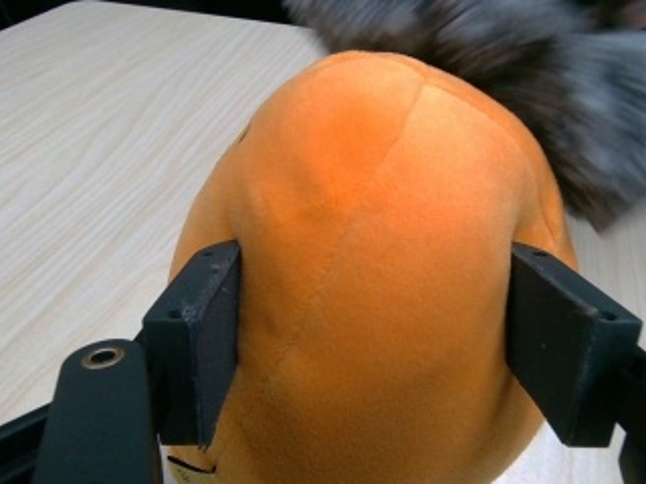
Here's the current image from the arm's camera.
Operator: Looking at this photo, what's the depth of the orange plush at pixel [376, 273]?
A. 7.5 centimeters B. 4.0 centimeters
Robot: A
Operator: how far away is the surface at [487, 31] from the camera in this shot
A. 11.2 centimeters B. 6.7 centimeters
Robot: A
Operator: So how far away from us is the surface at [7, 25] in this picture?
A. 124.7 centimeters B. 281.9 centimeters C. 82.9 centimeters D. 187.5 centimeters
Robot: A
Operator: How far do you reckon the surface at [511, 45] is from the orange plush at pixel [376, 273]?
A. 1.9 centimeters B. 7.5 centimeters C. 3.8 centimeters D. 15.0 centimeters
Robot: B
Operator: how much farther is the surface at [39, 289] compared to the surface at [392, 31]
A. 10.2 centimeters B. 4.7 centimeters C. 15.1 centimeters D. 6.9 centimeters
Robot: A
